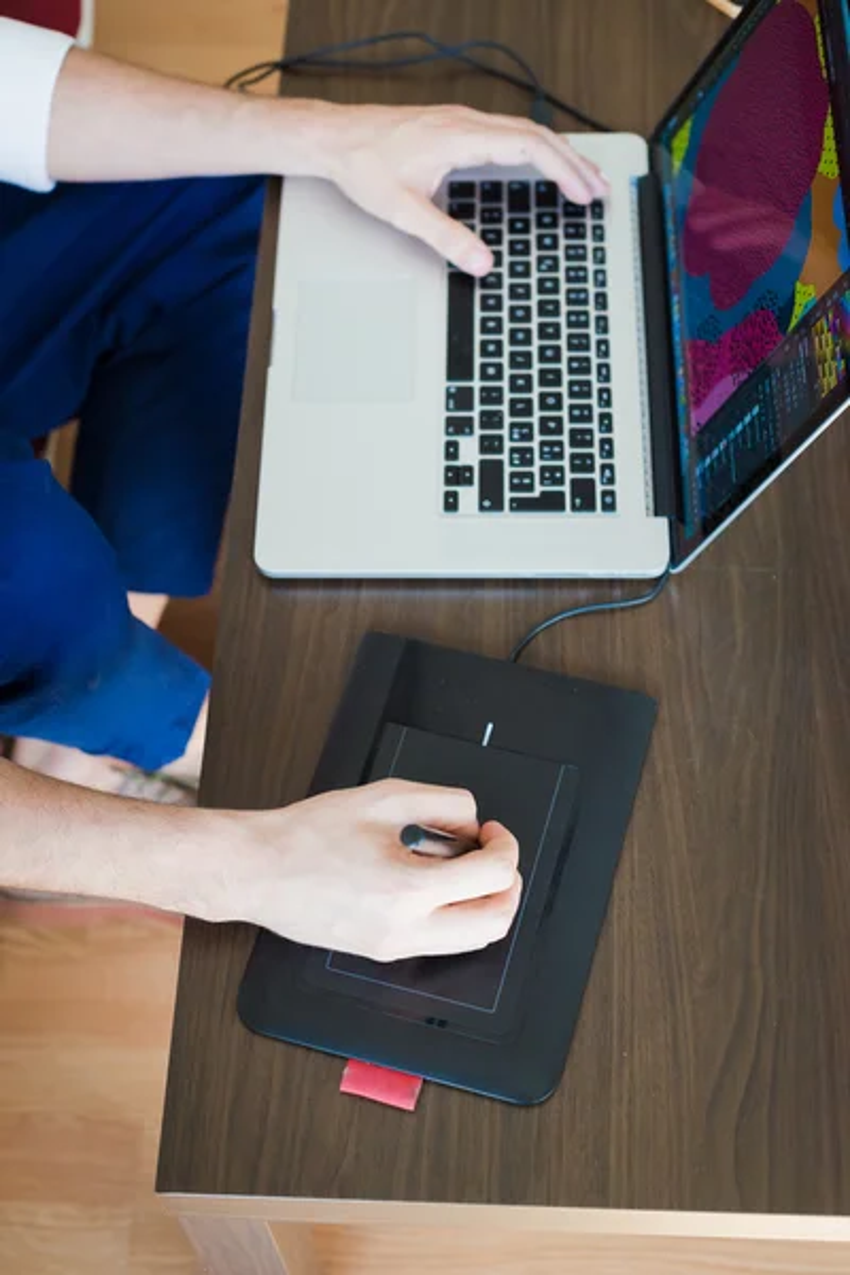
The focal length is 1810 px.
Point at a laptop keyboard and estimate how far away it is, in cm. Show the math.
Position in the image: (528, 355)
Endpoints: (528, 181), (532, 513)
Size in the image = √((532 - 528)² + (513 - 181)²) = 332 px
True size ≈ 25.7 cm
Depth = focal length · true size / size in the image = 1810 · 25.7 / 332 = 140.1 cm
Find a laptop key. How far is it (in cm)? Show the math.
Position in the image: (462, 326)
Endpoints: (460, 379), (462, 275)
Size in the image = √((462 - 460)² + (379 - 275)²) = 104 px
True size ≈ 8.2 cm
Depth = focal length · true size / size in the image = 1810 · 8.2 / 104 = 142.7 cm
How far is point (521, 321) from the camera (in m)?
1.425
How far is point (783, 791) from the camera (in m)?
1.279
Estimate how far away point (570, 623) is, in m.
1.330
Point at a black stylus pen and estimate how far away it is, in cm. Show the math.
Position in the image: (434, 842)
Endpoints: (402, 836), (479, 848)
Size in the image = √((479 - 402)² + (848 - 836)²) = 78 px
True size ≈ 5.3 cm
Depth = focal length · true size / size in the image = 1810 · 5.3 / 78 = 123.0 cm
